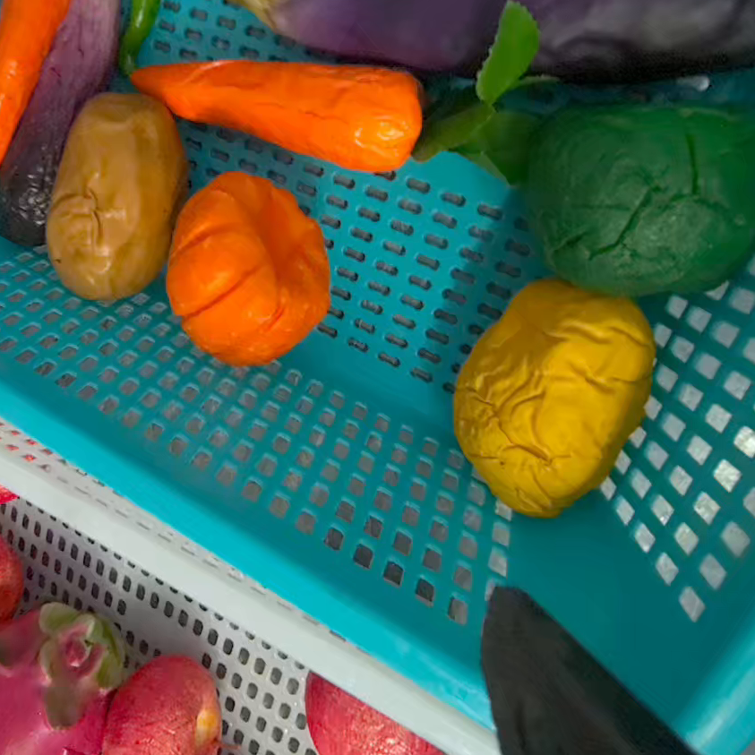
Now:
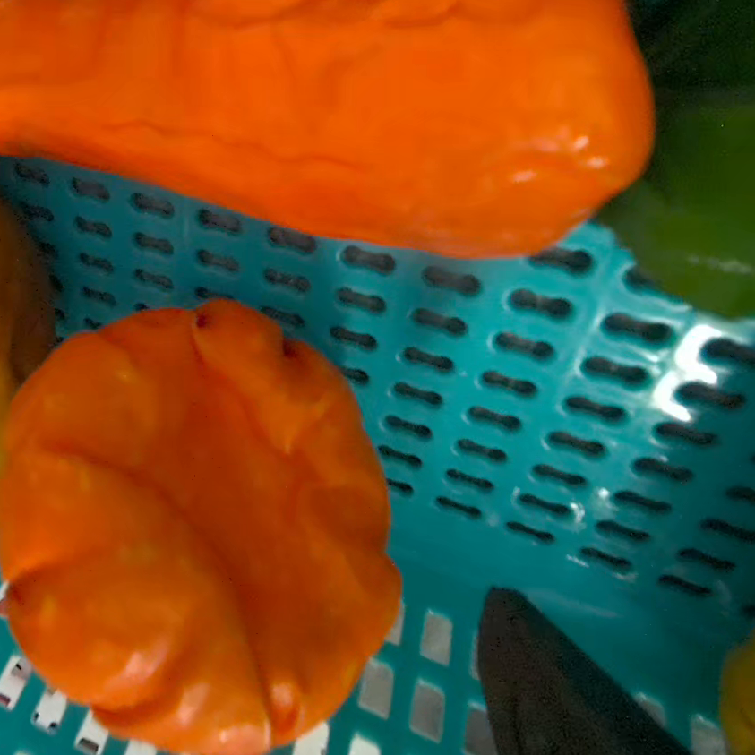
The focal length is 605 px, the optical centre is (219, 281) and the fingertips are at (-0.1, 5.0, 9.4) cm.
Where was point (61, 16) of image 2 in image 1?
[252, 68]
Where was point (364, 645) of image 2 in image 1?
[313, 300]
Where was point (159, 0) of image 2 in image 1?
[289, 68]
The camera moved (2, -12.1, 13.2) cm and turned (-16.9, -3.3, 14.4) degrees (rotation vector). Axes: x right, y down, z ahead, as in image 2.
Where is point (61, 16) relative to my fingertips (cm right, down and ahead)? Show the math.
In image 1: (252, 68)
Lens distortion: small, but non-square pixels can throw off triangulation
Estimated depth ≈ 8.7 cm
Right of the camera ≈ -2.3 cm
Down from the camera ≈ -3.6 cm
From the fingertips = (right, down, depth) - fingertips = (-2.3, -3.6, 8.7) - (-0.1, 5.0, 9.4) = (-2.2, -8.6, -0.7) cm
If I closed now, would that point be between the fingertips? no
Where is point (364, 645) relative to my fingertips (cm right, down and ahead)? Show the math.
In image 1: (313, 300)
Lens distortion: small
Corrected for the turn = (313, 300) rotated by (16.9, 3.3, -14.4) degrees = (332, 88)
Disparity in y = 88 - 645 = -557 px
Pixels from centre = 88 - 281 = -193 px
Depth = (focal length × move down - pixels from centre × move ahead) / disparity = (605 × (-12.1) - (-193) × 13.2) / (-557) = (-7320.5 - (-2547.6)) / (-557) = -4772.9 / (-557) = 8.6 cm
Right of the camera ≈ 2.0 cm
Down from the camera ≈ 4.8 cm
From the fingertips = (right, down, depth) - fingertips = (2.0, 4.8, 8.6) - (-0.1, 5.0, 9.4) = (2.1, -0.2, -0.8) cm
If I closed now, would that point be between the fingertips? maybe
